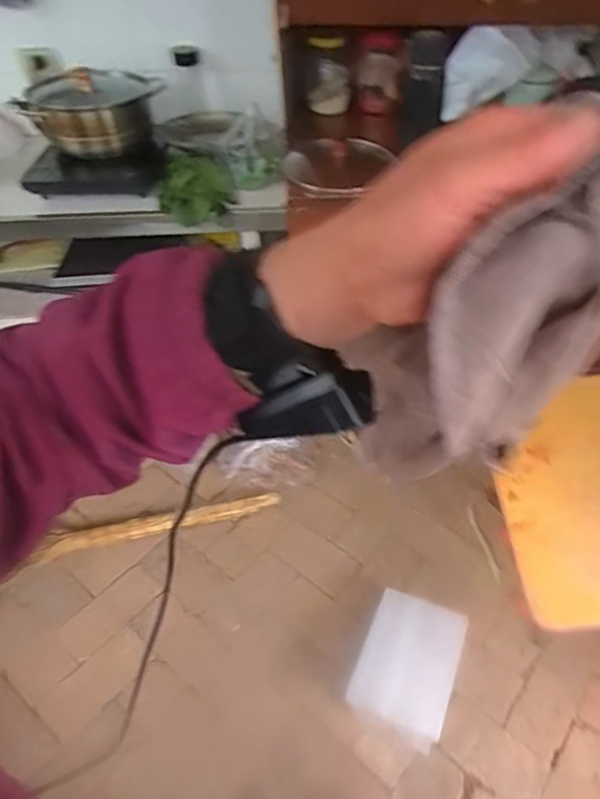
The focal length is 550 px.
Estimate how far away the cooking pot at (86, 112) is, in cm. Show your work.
Endpoints: (9, 103), (151, 118)
Actual size ≈ 33.0 cm
Size in the image = √((151 − 9)² + (118 − 103)²) = 143 px
Depth = focal length × actual size / size in the image = 550 × 33.0 / 143 = 126.9 cm
